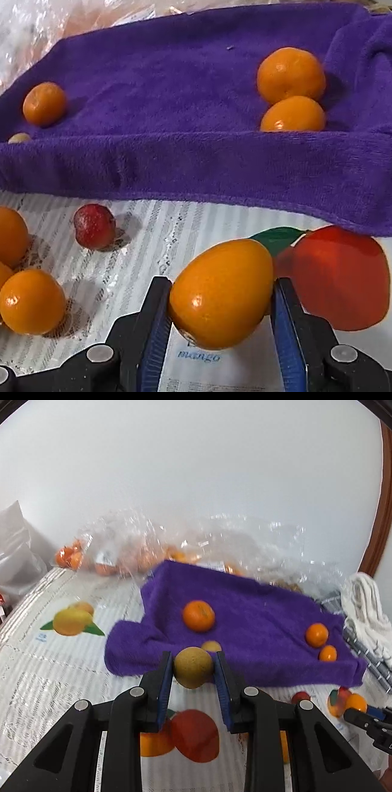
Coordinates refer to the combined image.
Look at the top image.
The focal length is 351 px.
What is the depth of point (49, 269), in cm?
17.4
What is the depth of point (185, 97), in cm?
25.8
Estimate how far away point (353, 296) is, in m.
0.13
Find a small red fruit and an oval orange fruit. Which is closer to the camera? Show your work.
Small red fruit: pixel (94, 226), depth ≈ 16.6 cm
Oval orange fruit: pixel (222, 293), depth ≈ 10.2 cm
Comparison: 10.2 < 16.6
Closer: oval orange fruit
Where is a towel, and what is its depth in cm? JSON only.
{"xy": [193, 95], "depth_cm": 25.6}
